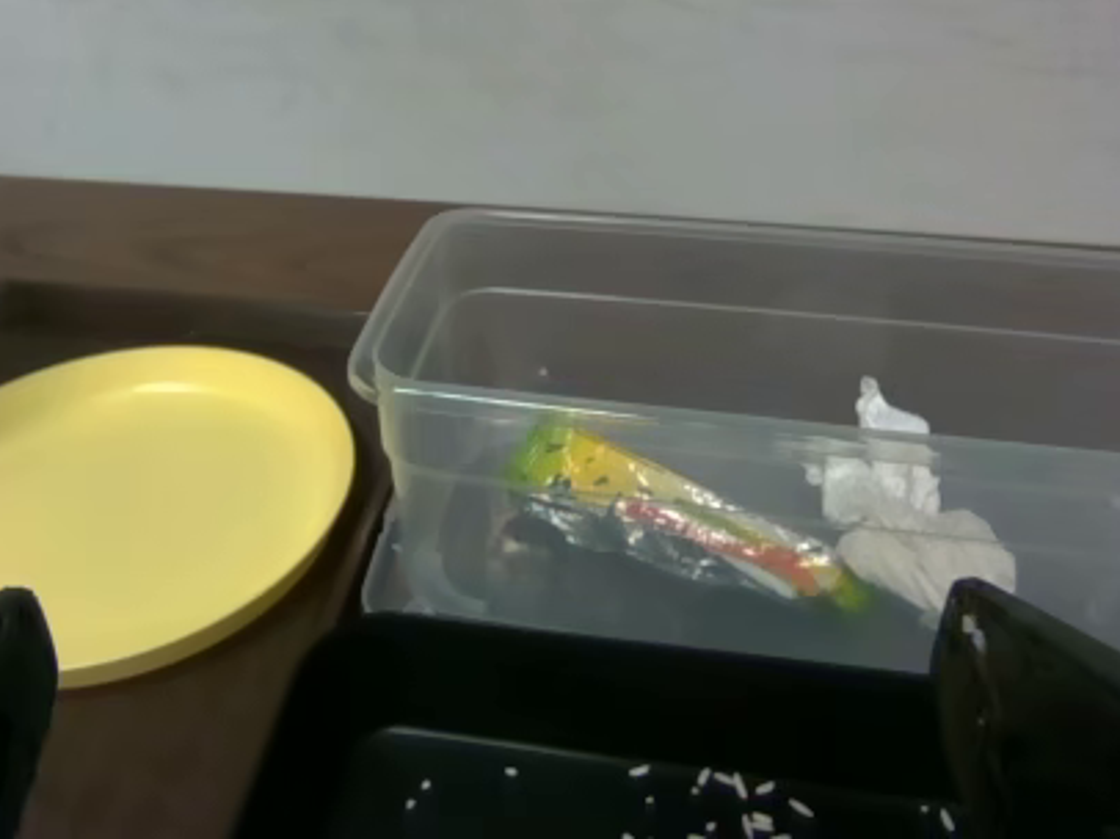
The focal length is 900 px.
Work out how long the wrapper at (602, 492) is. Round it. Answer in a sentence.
I'd put the wrapper at (602, 492) at 11 cm.

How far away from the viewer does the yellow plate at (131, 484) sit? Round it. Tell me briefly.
37 cm, roughly.

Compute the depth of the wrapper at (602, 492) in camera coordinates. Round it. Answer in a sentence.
The camera is 28 cm from the wrapper at (602, 492).

